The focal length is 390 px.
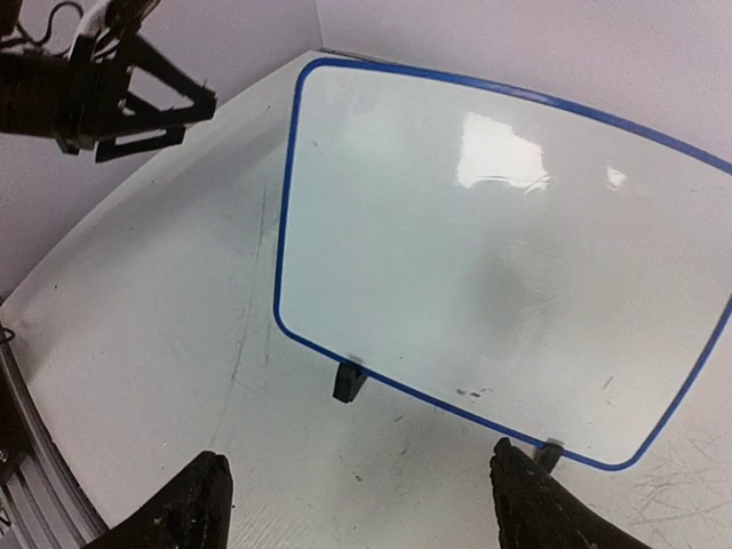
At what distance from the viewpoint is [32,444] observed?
28.2cm

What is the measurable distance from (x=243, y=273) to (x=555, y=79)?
0.50 m

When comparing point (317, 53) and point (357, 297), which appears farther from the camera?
point (317, 53)

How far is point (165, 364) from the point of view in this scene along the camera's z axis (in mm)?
335

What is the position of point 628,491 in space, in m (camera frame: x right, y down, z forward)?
(0.210, 0.167, 0.225)

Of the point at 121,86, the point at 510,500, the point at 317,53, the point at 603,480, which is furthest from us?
the point at 317,53

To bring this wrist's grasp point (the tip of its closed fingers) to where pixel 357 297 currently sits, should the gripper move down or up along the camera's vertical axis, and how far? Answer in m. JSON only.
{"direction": "up", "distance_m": 0.036}

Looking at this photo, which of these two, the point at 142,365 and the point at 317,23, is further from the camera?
the point at 317,23

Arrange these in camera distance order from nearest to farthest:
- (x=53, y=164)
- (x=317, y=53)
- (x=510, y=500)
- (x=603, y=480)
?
(x=510, y=500) → (x=603, y=480) → (x=53, y=164) → (x=317, y=53)

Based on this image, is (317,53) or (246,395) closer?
(246,395)

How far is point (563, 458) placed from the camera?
0.25 m

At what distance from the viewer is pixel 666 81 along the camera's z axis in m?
0.36

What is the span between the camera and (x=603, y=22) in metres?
0.37

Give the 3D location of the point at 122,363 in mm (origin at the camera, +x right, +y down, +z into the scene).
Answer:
(-234, 87, 339)

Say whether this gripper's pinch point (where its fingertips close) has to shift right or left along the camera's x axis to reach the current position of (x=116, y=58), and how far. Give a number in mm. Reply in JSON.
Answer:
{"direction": "left", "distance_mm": 139}

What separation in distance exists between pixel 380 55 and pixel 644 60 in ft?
1.50

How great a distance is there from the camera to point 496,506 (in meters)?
0.08

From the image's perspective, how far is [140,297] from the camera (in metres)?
0.38

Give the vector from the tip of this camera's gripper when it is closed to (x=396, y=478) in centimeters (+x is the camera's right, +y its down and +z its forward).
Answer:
(2.6, 9.7, 16.8)

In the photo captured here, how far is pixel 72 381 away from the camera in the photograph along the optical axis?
13.08 inches

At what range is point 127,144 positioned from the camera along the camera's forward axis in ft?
0.90

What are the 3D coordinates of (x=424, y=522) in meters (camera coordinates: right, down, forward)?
(0.048, 0.175, 0.241)

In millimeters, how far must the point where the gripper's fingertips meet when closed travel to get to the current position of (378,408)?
207

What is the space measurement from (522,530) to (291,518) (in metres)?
0.24

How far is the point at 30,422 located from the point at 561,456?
507 mm

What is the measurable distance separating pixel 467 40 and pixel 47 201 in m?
0.68

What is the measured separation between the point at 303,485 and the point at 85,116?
0.29m
